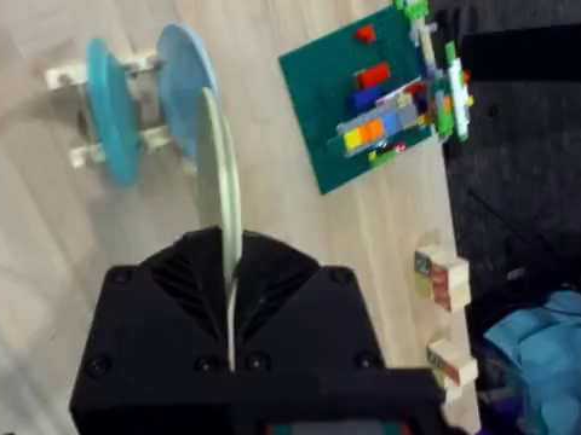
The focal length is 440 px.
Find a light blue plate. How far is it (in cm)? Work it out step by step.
Location: (188, 76)
Edge pixels: (186, 26), (190, 159)
Span in the image = √((190 - 186)² + (159 - 26)²) = 133 px
Actual span ≈ 10.7 cm
Distance from the camera = focal length · actual span / span in the image = 440 · 10.7 / 133 = 35.4 cm
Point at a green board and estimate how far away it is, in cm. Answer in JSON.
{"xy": [322, 65], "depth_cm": 46.0}
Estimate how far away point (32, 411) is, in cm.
45.7
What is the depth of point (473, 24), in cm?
156.4
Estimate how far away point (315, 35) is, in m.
0.451
